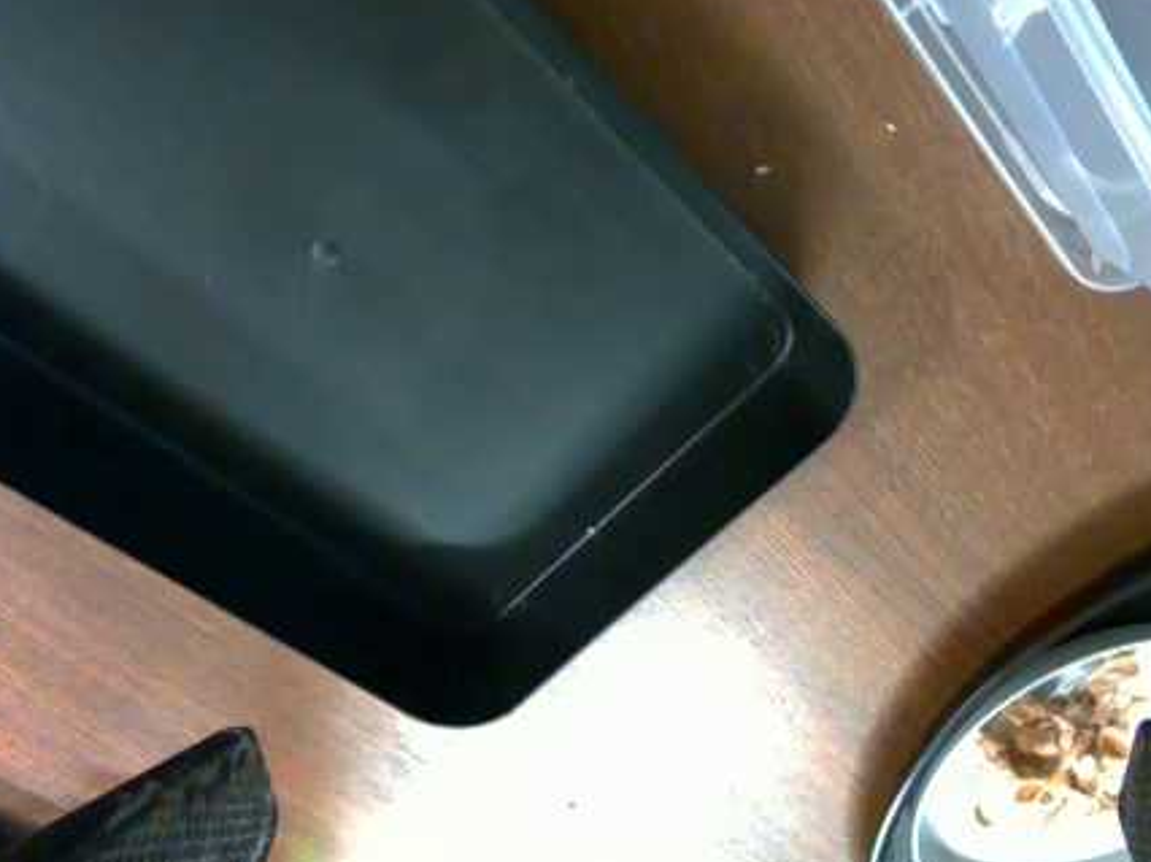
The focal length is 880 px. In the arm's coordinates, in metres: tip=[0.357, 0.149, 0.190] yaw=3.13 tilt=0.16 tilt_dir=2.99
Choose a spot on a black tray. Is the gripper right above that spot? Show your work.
Black tray: at (303, 287)
Going straight down, the gripper lands at: (604, 274)
Gap right in the image ≈ -0.091 m
Gap up in the image ≈ -0.001 m
Image right, in the arm's axes = (cos(yaw), sin(yaw)) = (cos(3.13), sin(3.13)) = (-1.000, 0.012)
Image up, in the arm's axes = (-sin(yaw), cos(yaw)) = (-0.012, -1.000)
Move = gap right × image right + gap up × image up = -0.091 × (-1.000, 0.012) + (-0.001) × (-0.012, -1.000) = (0.091, 0.000) m
Target = tip + move = (0.357, 0.149) + (0.091, 0.000) = (0.448, 0.149) m
Distance to move = √(0.091² + 0.000²) = 0.091 m
Lined up (within 0.02 m)? 0.091 ≥ 0.02, so no
